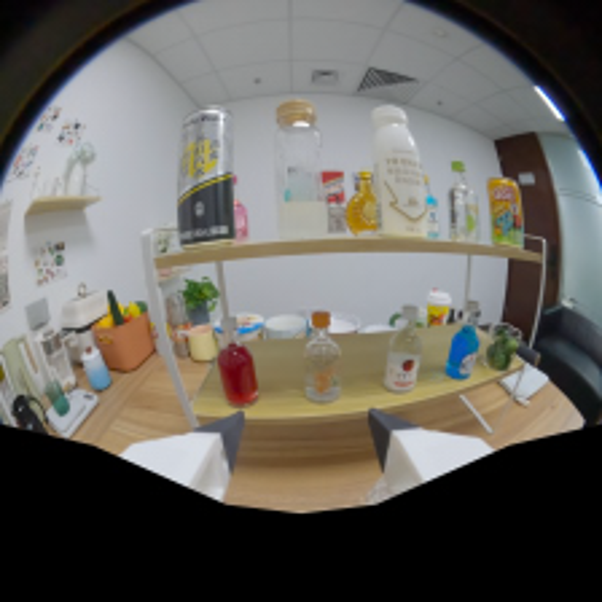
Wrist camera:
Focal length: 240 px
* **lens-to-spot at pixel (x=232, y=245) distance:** 17.2 cm
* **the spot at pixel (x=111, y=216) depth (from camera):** 81.1 cm
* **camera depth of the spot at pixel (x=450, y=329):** 38.9 cm
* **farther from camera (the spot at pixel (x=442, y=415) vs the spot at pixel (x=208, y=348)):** The spot at pixel (x=208, y=348)
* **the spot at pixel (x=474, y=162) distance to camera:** 172.7 cm
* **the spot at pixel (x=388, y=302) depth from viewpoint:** 215.3 cm
